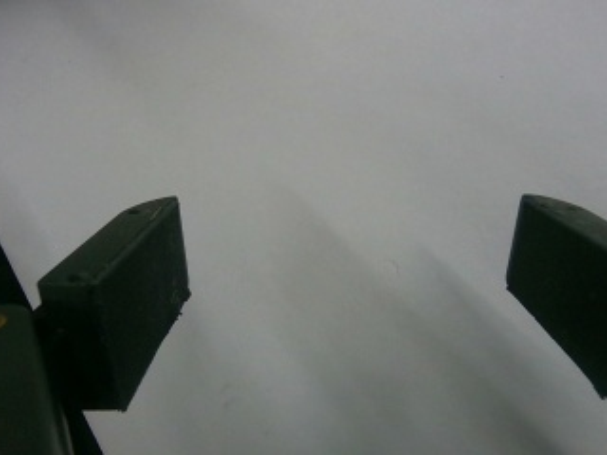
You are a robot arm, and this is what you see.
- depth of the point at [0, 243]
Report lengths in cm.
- approximately 16.8 cm
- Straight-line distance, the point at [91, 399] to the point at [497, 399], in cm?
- approximately 9.7 cm
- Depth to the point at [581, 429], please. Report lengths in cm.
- approximately 10.1 cm
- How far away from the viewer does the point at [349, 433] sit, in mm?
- approximately 112 mm
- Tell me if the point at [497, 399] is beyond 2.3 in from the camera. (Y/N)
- Y
